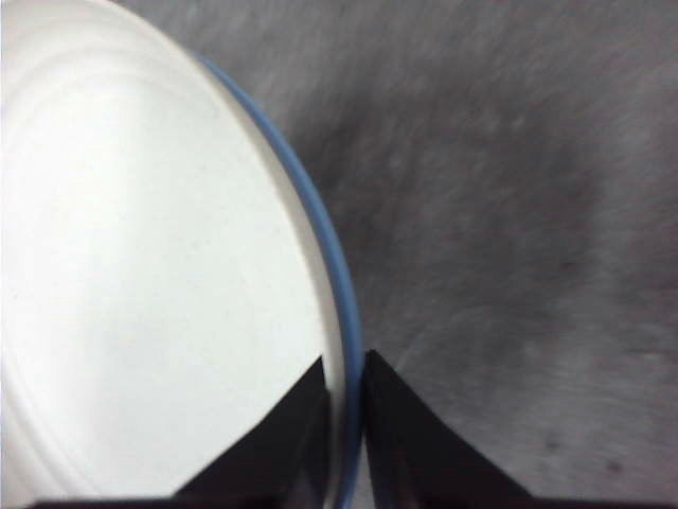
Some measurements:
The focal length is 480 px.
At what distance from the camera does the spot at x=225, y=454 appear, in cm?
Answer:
7.7 centimetres
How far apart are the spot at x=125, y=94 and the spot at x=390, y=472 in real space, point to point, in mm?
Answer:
133 millimetres
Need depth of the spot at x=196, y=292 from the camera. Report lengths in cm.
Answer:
15.4 centimetres
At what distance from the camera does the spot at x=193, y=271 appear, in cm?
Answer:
15.3 centimetres
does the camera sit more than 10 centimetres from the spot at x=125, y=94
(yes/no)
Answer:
yes
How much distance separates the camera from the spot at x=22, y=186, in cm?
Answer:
17.9 centimetres
